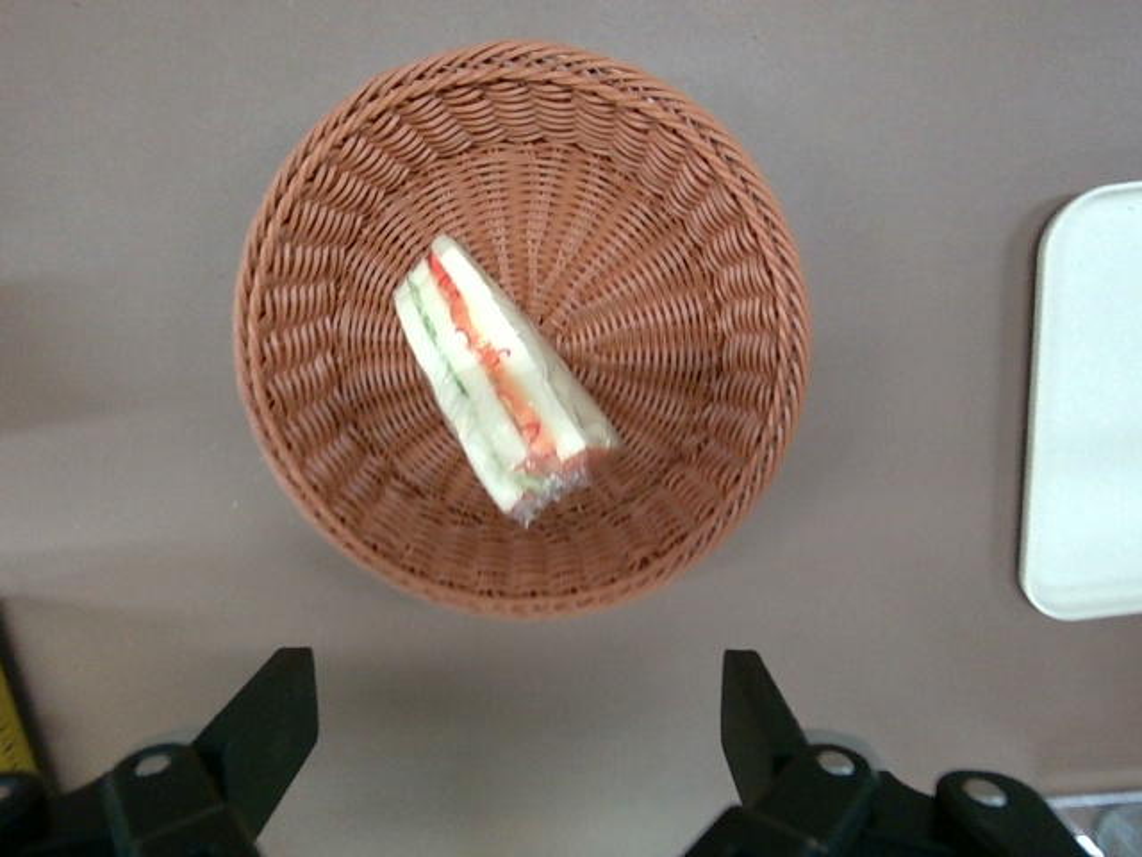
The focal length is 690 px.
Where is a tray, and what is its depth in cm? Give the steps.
Location: (1089, 395)
Edges: (1080, 195), (1080, 620)
Span in pixels = 620 − 195 = 425 px
Real span ≈ 26.5 cm
Depth = focal length × real span ÷ span in pixels = 690 × 26.5 ÷ 425 = 43.0 cm
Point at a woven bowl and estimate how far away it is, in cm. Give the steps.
Location: (696, 268)
Edges: (317, 124), (725, 532)
Span in pixels = √((725 − 317)² + (532 − 124)²) = 577 px
Real span ≈ 28.7 cm
Depth = focal length × real span ÷ span in pixels = 690 × 28.7 ÷ 577 = 34.3 cm
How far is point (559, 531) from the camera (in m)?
0.420
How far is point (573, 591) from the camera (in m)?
0.393
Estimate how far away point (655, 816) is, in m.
0.497
